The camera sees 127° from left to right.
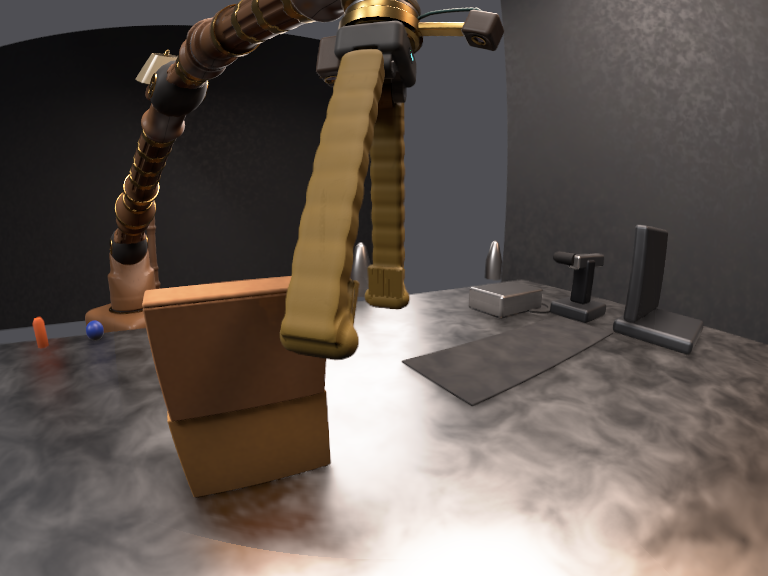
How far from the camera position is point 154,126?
1.890 ft

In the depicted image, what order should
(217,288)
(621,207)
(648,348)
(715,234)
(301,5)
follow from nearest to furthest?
(217,288), (301,5), (648,348), (715,234), (621,207)

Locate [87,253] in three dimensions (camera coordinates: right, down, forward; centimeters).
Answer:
(-308.1, -35.8, 265.0)

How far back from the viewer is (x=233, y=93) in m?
3.136

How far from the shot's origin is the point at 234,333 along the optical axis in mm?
188

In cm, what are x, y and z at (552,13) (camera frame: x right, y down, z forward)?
(108.7, -177.1, 154.3)

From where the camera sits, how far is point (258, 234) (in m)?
3.667

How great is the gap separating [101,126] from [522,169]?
155.05 inches

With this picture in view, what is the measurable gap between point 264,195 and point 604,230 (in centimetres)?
331.2

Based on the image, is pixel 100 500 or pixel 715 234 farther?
pixel 715 234

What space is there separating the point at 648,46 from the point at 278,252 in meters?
3.868

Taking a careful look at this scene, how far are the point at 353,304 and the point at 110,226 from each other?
3857 mm

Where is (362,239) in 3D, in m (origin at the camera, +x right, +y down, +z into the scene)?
(-0.275, -0.621, 4.387)

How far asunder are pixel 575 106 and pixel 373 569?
2.217m

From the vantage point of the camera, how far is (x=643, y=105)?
1.264m

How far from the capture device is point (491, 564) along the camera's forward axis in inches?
6.42

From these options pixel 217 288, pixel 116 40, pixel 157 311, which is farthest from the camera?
pixel 116 40

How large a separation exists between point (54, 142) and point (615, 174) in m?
4.777

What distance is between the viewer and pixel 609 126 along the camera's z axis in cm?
146.7

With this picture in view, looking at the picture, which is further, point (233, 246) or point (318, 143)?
point (318, 143)

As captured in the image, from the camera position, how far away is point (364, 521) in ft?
0.673

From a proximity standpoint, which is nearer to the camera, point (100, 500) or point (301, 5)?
point (100, 500)

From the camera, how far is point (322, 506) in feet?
0.712
